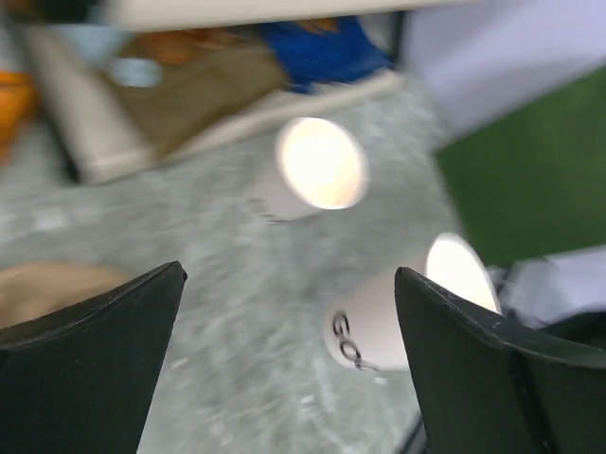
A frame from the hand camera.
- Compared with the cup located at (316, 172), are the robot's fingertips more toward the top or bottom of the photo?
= bottom
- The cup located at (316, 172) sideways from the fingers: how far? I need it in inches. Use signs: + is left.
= -0.7
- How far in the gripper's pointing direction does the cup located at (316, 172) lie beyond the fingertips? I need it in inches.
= 7.4
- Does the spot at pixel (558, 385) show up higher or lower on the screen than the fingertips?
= lower
